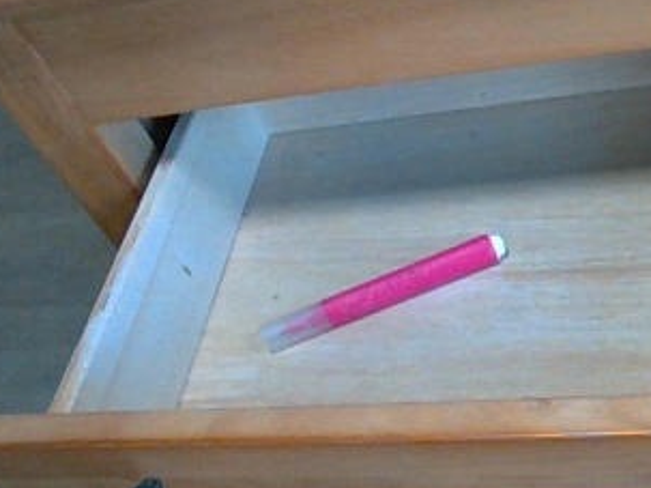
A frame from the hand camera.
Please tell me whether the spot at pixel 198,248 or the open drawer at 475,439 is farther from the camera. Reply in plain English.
My answer is the spot at pixel 198,248.
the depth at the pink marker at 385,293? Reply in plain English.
The camera is 43.7 cm from the pink marker at 385,293.
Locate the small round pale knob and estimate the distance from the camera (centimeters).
The camera can't see the small round pale knob from here.
